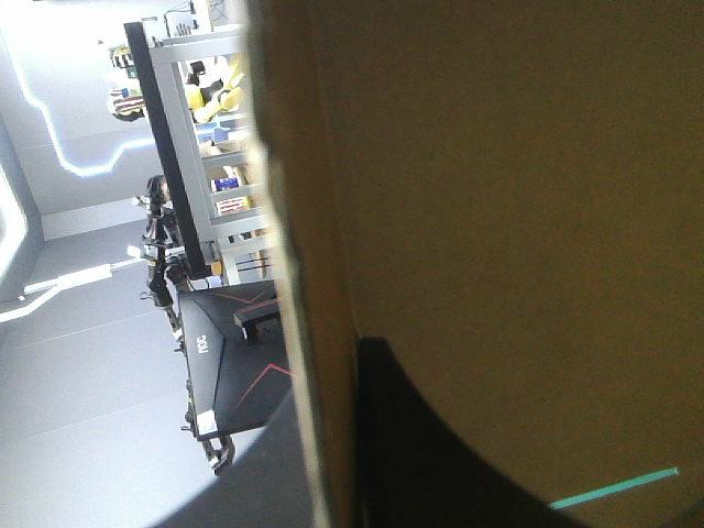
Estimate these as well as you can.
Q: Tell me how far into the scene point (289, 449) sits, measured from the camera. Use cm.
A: 7.6 centimeters
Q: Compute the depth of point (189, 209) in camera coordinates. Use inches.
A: 75.7 inches
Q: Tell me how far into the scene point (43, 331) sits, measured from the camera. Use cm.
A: 365.1 centimeters
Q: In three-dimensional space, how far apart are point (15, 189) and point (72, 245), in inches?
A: 23.2 inches
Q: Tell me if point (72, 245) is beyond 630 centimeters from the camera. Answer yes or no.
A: no
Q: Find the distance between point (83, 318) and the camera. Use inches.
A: 147.3 inches
